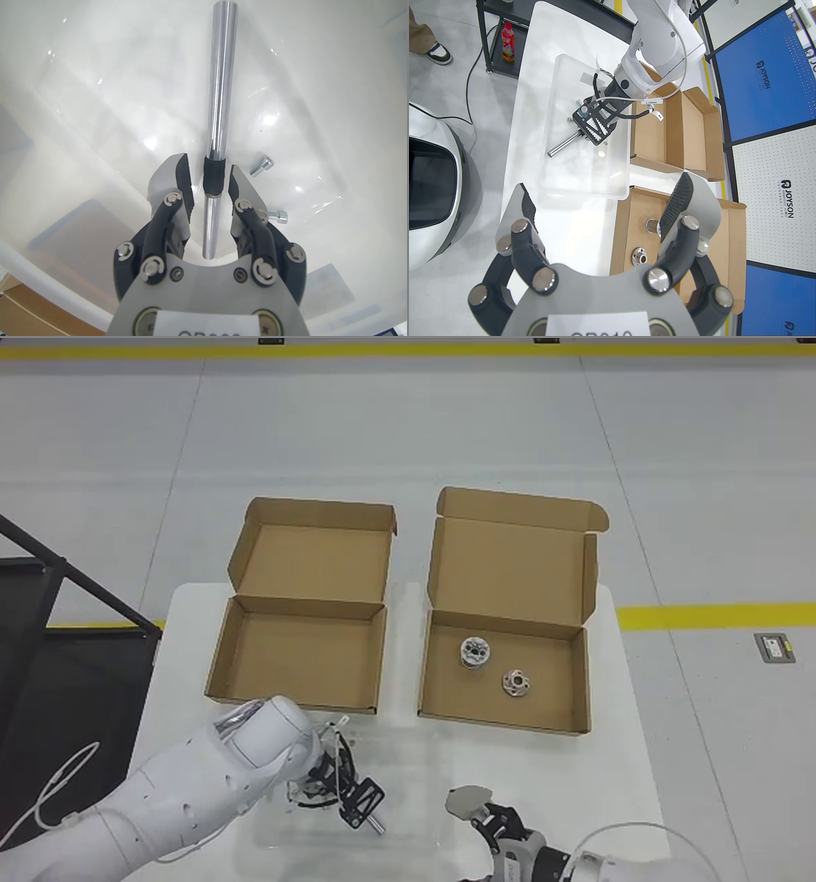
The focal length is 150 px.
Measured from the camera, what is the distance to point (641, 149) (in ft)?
1.662

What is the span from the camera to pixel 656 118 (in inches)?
22.14

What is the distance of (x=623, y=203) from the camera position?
0.379 meters

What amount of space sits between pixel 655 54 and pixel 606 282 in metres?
0.271

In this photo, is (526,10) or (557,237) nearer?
(557,237)

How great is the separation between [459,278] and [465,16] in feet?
5.007

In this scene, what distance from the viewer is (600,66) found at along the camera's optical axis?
0.463 metres

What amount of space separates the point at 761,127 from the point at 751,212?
2.048ft

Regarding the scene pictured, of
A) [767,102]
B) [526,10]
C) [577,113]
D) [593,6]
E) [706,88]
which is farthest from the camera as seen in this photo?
[706,88]

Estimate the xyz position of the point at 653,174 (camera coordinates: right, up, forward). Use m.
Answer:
(0.147, -0.036, 0.507)

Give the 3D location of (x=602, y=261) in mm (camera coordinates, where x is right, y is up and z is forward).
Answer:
(-17, -235, 361)

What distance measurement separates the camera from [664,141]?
565 mm

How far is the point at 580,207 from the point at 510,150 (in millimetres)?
196

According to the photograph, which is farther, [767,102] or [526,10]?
[767,102]

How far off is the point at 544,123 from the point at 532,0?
63.6 cm

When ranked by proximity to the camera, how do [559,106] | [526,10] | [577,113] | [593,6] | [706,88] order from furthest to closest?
[706,88]
[593,6]
[526,10]
[559,106]
[577,113]

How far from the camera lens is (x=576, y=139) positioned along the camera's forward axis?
0.396 m

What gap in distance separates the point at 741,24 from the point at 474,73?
2.344 meters

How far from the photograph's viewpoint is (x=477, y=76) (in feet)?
2.760

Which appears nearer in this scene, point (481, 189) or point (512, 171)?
point (512, 171)

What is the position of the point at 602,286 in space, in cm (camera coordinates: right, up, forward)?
(-0.2, -4.4, 5.3)

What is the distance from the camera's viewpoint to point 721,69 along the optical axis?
1.403 meters

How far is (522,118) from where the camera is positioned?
12.84 inches
